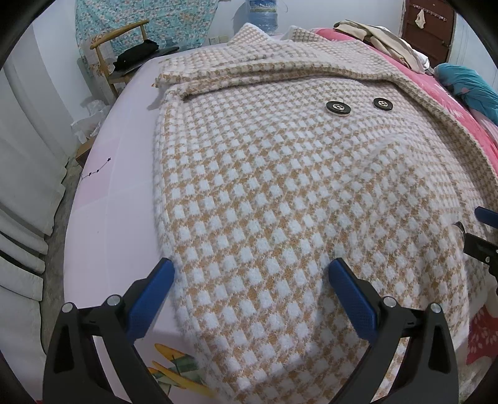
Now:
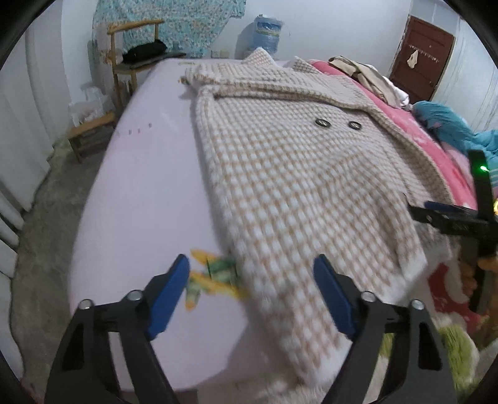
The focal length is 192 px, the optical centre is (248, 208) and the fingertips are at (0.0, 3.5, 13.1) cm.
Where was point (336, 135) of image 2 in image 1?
[360, 124]
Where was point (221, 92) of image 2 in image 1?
[191, 90]
